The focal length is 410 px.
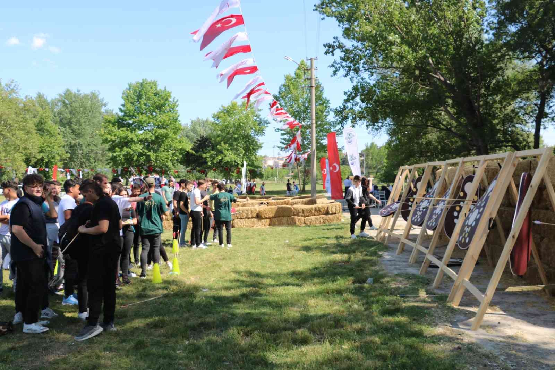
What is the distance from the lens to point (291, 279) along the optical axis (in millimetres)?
7281

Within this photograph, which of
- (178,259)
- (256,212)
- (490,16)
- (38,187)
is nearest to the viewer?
(38,187)

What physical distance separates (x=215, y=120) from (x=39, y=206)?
174 feet

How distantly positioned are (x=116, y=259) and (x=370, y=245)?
279 inches

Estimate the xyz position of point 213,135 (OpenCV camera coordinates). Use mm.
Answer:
(-8946, -6861, 57531)

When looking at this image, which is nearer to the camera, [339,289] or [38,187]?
[38,187]

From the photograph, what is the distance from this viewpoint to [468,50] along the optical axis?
2062 centimetres

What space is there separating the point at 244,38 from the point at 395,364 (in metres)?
9.58

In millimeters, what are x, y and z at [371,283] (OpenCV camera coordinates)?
(1535, 1603, 6734)

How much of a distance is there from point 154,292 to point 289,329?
2.86m

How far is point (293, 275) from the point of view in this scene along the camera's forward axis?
300 inches

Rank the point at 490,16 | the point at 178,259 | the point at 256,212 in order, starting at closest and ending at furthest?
the point at 178,259, the point at 256,212, the point at 490,16

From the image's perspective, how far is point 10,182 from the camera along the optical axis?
21.1 ft

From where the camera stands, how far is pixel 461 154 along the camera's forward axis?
23.7m

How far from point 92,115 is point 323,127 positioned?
4589 cm

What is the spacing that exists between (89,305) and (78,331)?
55cm

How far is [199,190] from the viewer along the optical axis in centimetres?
1113

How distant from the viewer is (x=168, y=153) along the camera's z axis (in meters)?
49.6

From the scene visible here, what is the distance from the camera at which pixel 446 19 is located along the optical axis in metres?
21.2

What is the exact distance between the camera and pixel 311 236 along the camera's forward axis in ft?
41.4

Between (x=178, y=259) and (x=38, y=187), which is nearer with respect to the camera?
(x=38, y=187)

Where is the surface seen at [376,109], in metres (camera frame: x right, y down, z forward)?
(5.71, -4.35, 23.73)

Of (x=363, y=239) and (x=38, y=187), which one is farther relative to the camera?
(x=363, y=239)
